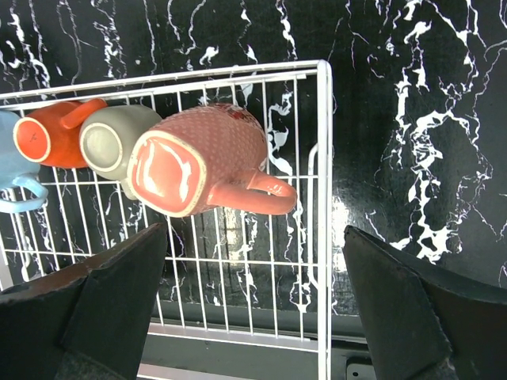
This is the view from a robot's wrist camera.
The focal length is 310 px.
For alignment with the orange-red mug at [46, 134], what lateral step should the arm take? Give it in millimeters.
left: 172 mm
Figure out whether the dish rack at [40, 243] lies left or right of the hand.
left
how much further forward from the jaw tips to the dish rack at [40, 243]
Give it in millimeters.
141 mm
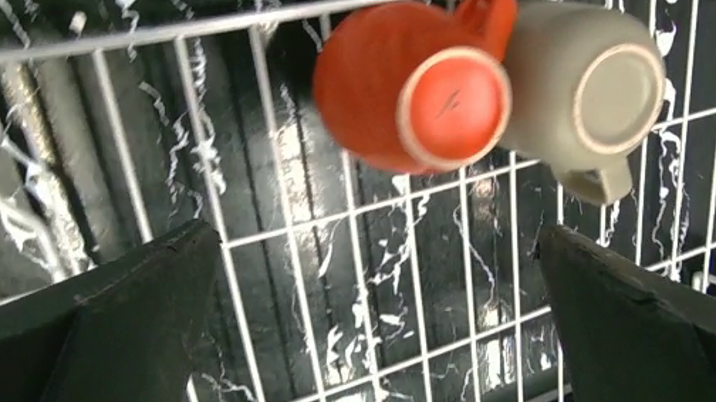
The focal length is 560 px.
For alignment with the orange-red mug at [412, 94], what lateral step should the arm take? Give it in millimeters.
right: 9 mm
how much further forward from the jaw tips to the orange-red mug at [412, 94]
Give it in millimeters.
40 mm
